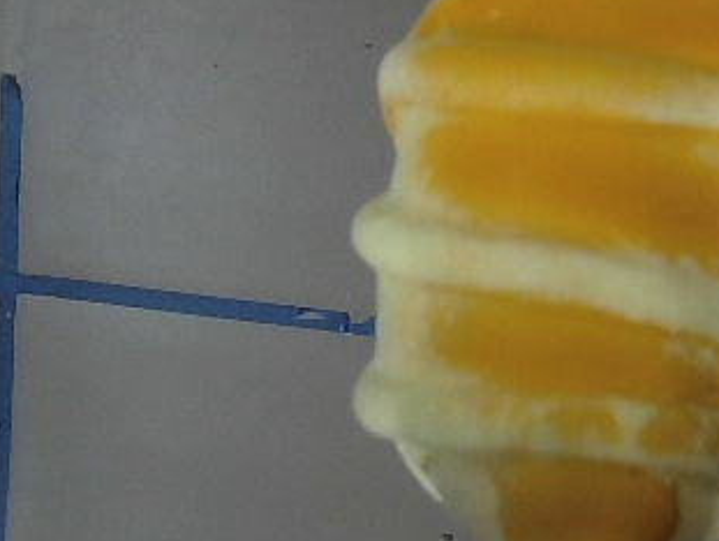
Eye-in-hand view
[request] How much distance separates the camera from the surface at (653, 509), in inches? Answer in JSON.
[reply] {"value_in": 4.7}
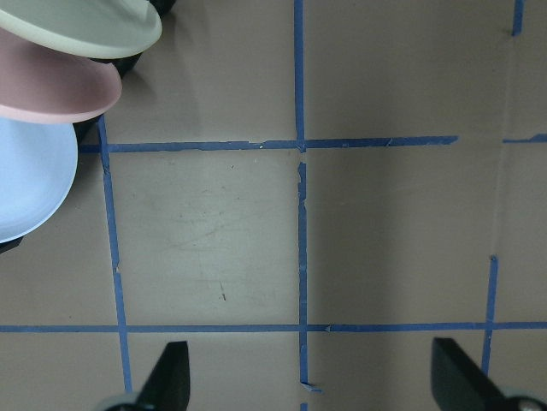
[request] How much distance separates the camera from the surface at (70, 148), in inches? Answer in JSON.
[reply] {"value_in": 17.4}
